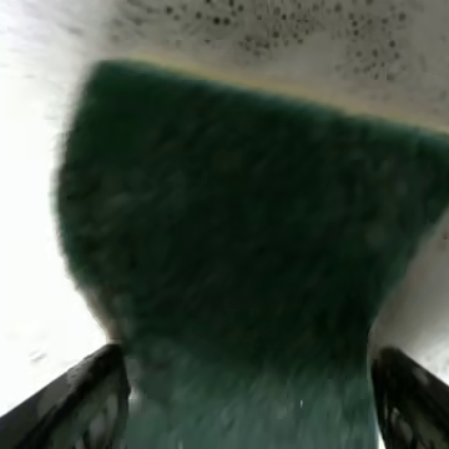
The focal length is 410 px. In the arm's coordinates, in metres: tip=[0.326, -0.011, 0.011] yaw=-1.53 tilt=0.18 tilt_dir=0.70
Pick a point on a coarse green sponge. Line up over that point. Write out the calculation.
Coarse green sponge: pixel (247, 225)
Going straight down, the gripper lands at: (246, 366)
Gap right in the picture ≈ 0.000 m
Gap up in the picture ≈ 0.036 m
Picture right, in the arm's axes = (cos(yaw), sin(yaw)) = (cos(-1.53), sin(-1.53)) = (0.041, -0.999)
Picture up, in the arm's axes = (-sin(yaw), cos(yaw)) = (0.999, 0.041)
Move = gap right * picture right + gap up * picture up = 0.000 * (0.041, -0.999) + 0.036 * (0.999, 0.041) = (0.036, 0.001) m
Goal = tip + move = (0.326, -0.011) + (0.036, 0.001) = (0.362, -0.010) m
Distance to move = sqrt(0.036^2 + 0.001^2) = 0.036 m
Lined up to begin with (within 0.02 m)? 0.036 >= 0.02, so no
